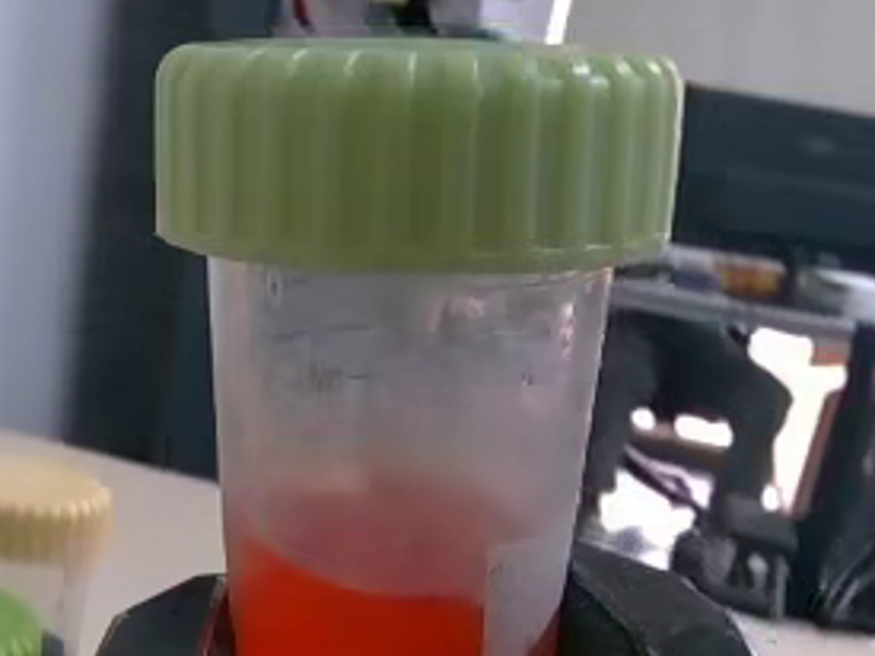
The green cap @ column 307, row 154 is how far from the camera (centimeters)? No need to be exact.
Approximately 7 centimeters.
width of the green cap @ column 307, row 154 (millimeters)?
Just about 12 millimeters.
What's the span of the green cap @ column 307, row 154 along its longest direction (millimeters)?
I'd say 32 millimeters.
